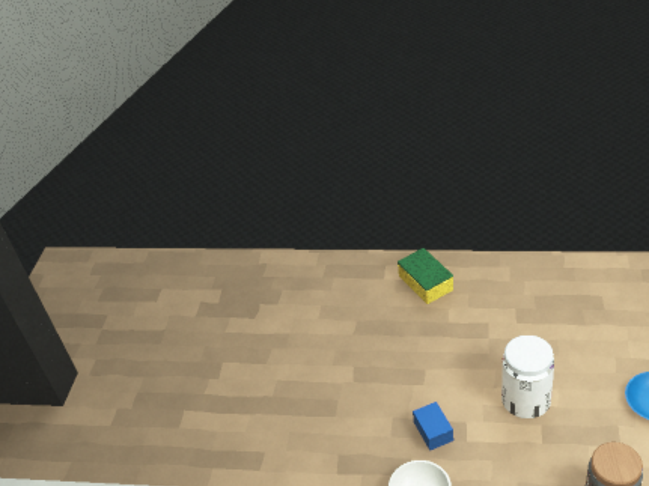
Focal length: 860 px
3 metres — is the sponge @ (x=425, y=276) closer than that to the camera? Answer in JSON.
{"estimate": true}

2.8 metres — is the spot at pixel (x=551, y=342) closer than that to the camera? Answer in JSON.
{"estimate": true}

0.6 metres — is the spot at pixel (x=524, y=388) closer than that to the camera? Answer in JSON.
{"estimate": false}

2.2 metres — is the spot at pixel (x=461, y=241) closer than that to the camera? Answer in JSON.
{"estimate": false}

